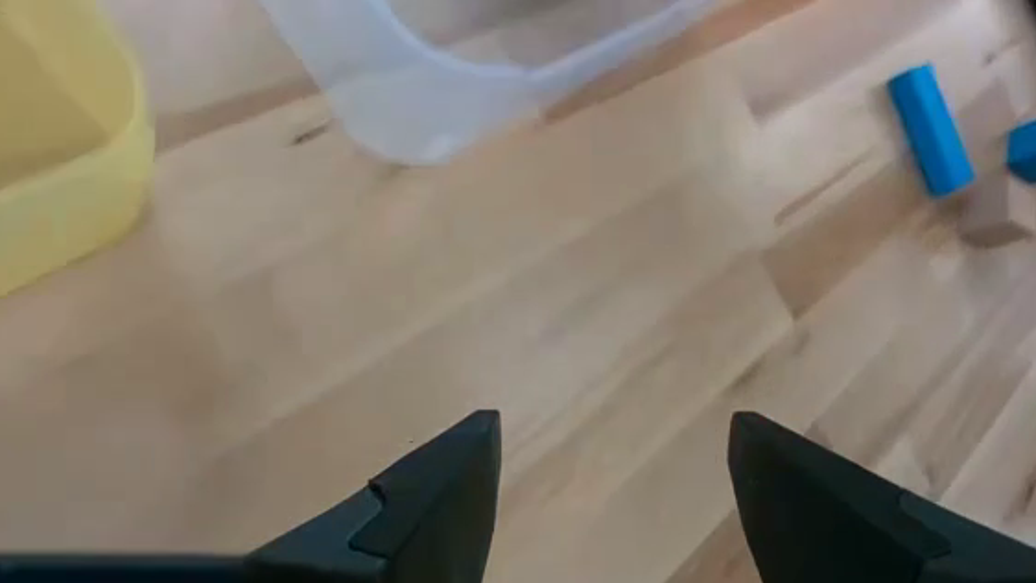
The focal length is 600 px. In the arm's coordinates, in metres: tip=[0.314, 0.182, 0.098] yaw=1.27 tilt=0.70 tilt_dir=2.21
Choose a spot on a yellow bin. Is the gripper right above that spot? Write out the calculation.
Yellow bin: pixel (65, 131)
Spot straight below the gripper: (461, 448)
Error right in the picture ≈ -0.119 m
Error up in the picture ≈ 0.087 m
Picture right, in the arm's axes = (cos(yaw), sin(yaw)) = (cos(1.27), sin(1.27)) = (0.296, 0.955)
Picture up, in the arm's axes = (-sin(yaw), cos(yaw)) = (-0.955, 0.296)
Move = error right × picture right + error up × picture up = -0.119 × (0.296, 0.955) + 0.087 × (-0.955, 0.296) = (-0.118, -0.088) m
Goal = tip + move = (0.314, 0.182) + (-0.118, -0.088) = (0.196, 0.094) m
Length of the move = √((-0.118)² + (-0.088)²) = 0.147 m
Lined up (within 0.02 m)? 0.147 ≥ 0.02, so no
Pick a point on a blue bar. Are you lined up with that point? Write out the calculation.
Blue bar: pixel (930, 128)
Spot straight below the gripper: (461, 448)
Error right in the picture ≈ 0.263 m
Error up in the picture ≈ 0.182 m
Picture right, in the arm's axes = (cos(yaw), sin(yaw)) = (cos(1.27), sin(1.27)) = (0.296, 0.955)
Picture up, in the arm's axes = (-sin(yaw), cos(yaw)) = (-0.955, 0.296)
Move = error right × picture right + error up × picture up = 0.263 × (0.296, 0.955) + 0.182 × (-0.955, 0.296) = (-0.096, 0.305) m
Goal = tip + move = (0.314, 0.182) + (-0.096, 0.305) = (0.218, 0.487) m
Length of the move = √((-0.096)² + 0.305²) = 0.320 m
Lined up (within 0.02 m)? 0.320 ≥ 0.02, so no
